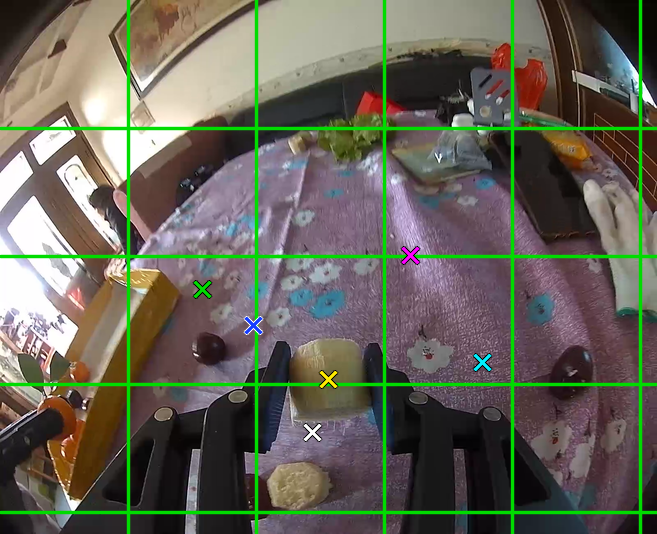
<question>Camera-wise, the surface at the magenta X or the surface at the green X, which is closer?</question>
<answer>the surface at the magenta X</answer>
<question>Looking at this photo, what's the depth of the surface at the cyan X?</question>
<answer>approx. 11.9 cm</answer>
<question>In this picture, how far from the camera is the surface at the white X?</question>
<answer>approx. 13.0 cm</answer>
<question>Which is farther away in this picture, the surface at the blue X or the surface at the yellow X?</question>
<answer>the surface at the blue X</answer>
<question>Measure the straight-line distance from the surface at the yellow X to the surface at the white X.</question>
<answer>approx. 5.8 cm</answer>
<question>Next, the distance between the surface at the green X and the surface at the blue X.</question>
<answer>approx. 10.4 cm</answer>
